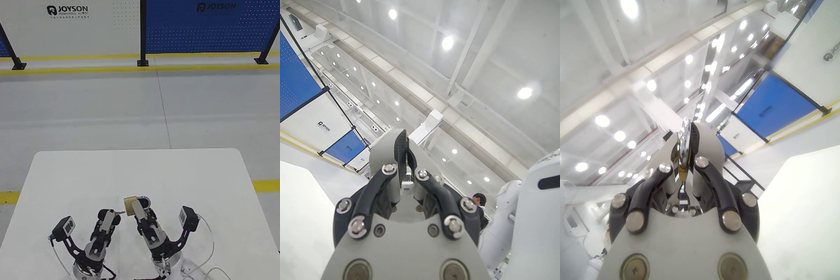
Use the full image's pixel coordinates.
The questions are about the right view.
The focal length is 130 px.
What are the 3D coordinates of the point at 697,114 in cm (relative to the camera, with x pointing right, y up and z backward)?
(-11.5, 130.2, -658.8)

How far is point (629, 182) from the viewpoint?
6.744m

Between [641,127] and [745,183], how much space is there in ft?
15.226

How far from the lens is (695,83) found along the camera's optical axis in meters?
5.247

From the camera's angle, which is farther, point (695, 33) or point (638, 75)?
point (695, 33)

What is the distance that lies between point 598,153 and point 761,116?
17.416 feet

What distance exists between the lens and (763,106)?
8.824ft

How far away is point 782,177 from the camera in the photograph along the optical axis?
0.566 m

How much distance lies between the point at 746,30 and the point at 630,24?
4256mm

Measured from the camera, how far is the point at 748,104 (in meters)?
2.925

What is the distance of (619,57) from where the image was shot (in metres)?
2.783

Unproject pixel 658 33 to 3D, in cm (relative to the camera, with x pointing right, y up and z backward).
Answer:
(-106.9, 273.5, -298.5)

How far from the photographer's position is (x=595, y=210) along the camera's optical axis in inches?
194.63

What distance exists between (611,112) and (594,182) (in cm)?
355.5

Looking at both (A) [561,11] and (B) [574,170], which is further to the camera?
(B) [574,170]

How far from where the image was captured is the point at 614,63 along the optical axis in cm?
277.5

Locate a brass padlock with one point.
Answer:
[683, 158]

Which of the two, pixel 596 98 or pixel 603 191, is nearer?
pixel 596 98
